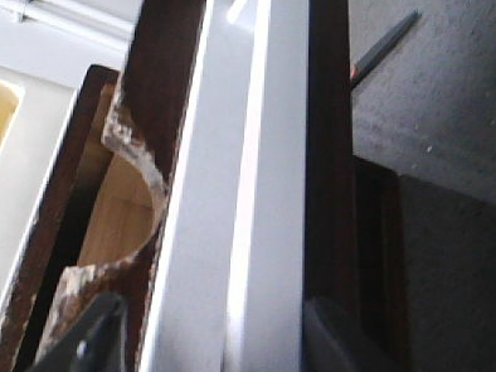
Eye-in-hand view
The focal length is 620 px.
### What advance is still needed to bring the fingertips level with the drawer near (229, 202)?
13 millimetres

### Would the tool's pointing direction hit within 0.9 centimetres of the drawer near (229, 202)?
No

